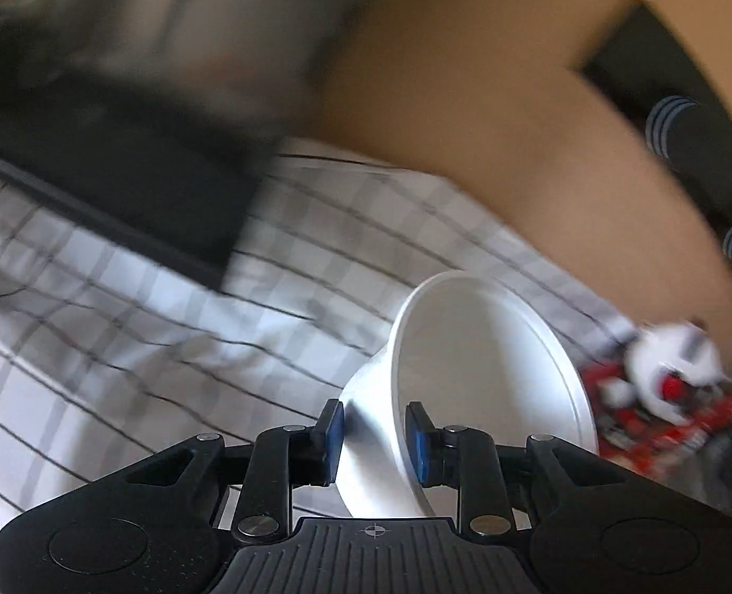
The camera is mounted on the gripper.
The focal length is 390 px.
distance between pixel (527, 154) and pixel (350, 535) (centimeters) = 29
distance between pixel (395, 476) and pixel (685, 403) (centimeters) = 31
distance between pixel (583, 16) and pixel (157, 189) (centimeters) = 30
